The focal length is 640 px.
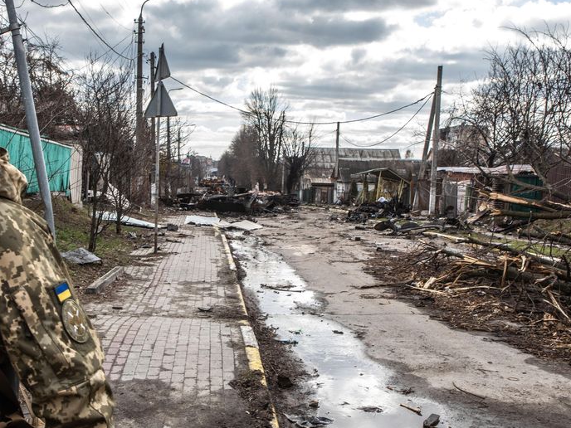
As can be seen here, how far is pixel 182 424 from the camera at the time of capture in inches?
171

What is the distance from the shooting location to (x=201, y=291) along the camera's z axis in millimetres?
9686

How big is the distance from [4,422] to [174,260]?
38.8 ft

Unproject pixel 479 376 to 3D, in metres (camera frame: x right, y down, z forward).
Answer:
(1.82, 1.54, 6.19)

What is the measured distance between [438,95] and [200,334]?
2494cm

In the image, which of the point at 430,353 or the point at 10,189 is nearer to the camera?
the point at 10,189

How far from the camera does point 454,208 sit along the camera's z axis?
97.0ft

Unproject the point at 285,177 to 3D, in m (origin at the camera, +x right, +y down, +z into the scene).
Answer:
(-0.13, -3.67, 65.85)

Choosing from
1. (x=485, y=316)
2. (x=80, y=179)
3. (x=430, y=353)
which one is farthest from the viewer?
(x=80, y=179)

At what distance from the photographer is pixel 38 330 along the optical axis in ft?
4.46

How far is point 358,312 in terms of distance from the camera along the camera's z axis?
29.9ft

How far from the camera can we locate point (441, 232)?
74.8 feet

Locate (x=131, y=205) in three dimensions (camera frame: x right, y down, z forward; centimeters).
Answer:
(-363, -20, 1482)

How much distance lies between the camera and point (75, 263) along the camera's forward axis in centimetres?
1041

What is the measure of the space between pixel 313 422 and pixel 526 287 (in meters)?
5.56

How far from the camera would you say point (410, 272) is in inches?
474

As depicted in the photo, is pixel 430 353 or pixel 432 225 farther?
pixel 432 225

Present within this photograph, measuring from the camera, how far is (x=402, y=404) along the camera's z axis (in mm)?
5350

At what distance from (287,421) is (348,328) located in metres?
3.37

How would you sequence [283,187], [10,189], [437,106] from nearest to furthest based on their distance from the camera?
[10,189], [437,106], [283,187]

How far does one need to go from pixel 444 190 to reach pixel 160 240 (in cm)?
1836

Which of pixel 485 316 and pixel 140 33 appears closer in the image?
pixel 485 316

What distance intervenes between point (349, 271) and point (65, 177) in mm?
11866
